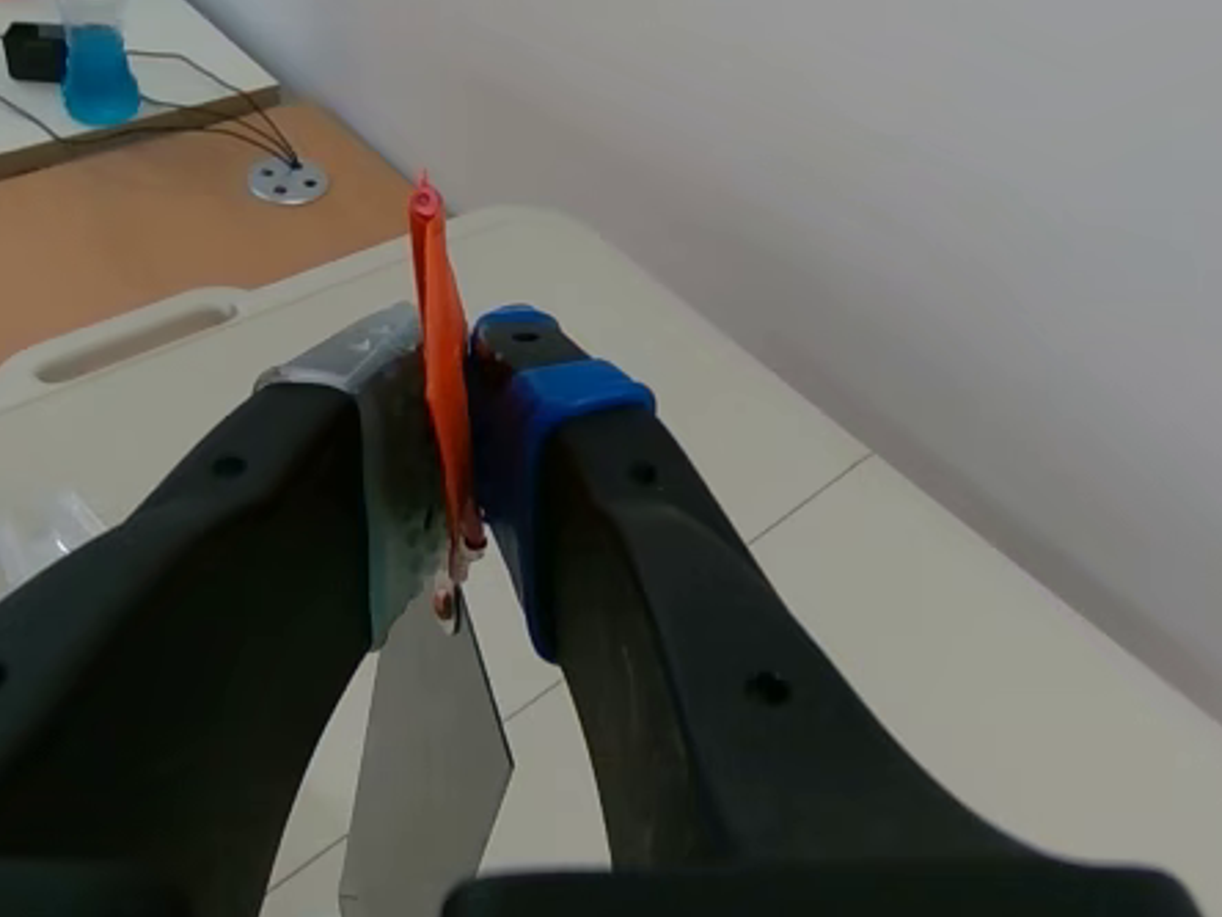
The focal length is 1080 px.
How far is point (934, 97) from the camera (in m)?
0.628
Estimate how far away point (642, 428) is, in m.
0.098
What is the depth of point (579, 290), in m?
0.628
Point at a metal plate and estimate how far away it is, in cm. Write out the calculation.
Position in the image: (276, 183)
Edges: (249, 181), (328, 181)
Size in pixels = 328 - 249 = 79 px
Physical size: about 7.4 cm
Depth = focal length * physical size / size in pixels = 1080 * 7.4 / 79 = 101.2 cm
